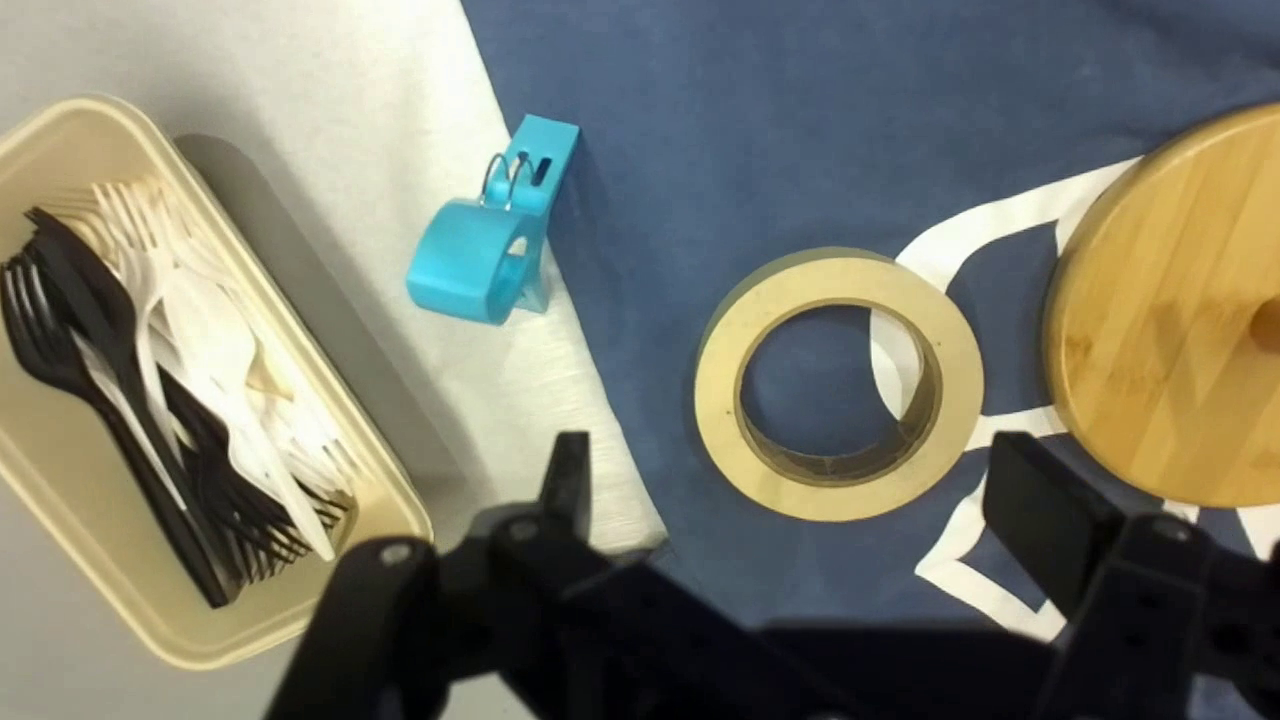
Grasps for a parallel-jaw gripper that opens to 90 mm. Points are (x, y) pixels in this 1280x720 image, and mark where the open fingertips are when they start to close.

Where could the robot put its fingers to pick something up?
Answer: [[685, 445], [775, 405]]

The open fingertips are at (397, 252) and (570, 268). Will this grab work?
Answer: Yes

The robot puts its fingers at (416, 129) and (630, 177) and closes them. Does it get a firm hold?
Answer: No

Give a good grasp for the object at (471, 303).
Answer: [[407, 239], [558, 268]]

